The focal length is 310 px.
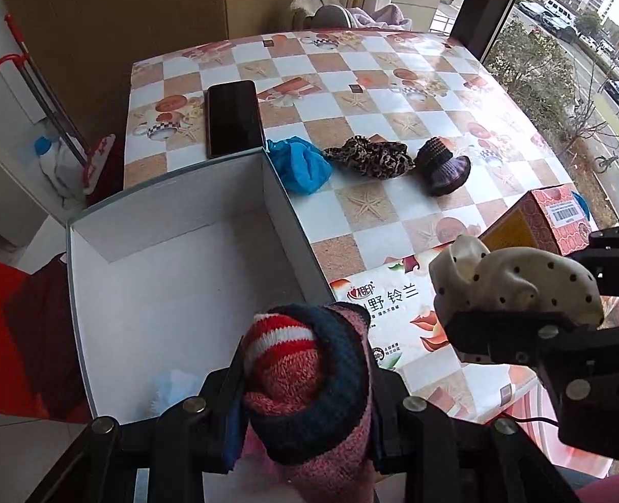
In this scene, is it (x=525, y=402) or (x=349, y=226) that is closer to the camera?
(x=349, y=226)

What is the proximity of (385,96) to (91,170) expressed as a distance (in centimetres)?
82.9

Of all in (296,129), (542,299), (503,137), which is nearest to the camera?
(542,299)

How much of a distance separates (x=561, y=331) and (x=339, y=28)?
0.718 m

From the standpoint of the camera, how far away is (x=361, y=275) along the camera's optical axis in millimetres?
272

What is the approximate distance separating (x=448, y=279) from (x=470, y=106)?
556mm

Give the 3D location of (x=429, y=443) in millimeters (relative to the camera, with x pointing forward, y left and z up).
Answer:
(60, -29, -45)

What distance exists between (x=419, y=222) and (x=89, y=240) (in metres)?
0.381

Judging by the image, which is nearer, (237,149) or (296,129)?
(237,149)

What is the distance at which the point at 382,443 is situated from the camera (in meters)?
0.067

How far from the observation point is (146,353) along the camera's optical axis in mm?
277

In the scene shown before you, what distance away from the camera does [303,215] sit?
36.4 centimetres

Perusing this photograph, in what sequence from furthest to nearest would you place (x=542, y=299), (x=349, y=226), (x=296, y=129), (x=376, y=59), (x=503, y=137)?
(x=376, y=59), (x=503, y=137), (x=296, y=129), (x=349, y=226), (x=542, y=299)

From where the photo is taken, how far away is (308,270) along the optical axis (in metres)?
0.260

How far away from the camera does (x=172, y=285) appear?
1.019 feet

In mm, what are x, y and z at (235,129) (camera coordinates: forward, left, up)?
(400, 100, 169)

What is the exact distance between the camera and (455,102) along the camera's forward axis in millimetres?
500

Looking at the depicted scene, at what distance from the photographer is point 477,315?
0.343 feet

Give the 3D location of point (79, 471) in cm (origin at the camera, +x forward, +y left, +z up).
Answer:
(4.5, 5.5, -5.1)

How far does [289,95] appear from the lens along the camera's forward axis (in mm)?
451

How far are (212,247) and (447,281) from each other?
27.4 centimetres

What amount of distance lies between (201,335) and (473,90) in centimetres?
66.4

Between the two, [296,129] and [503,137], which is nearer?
[296,129]
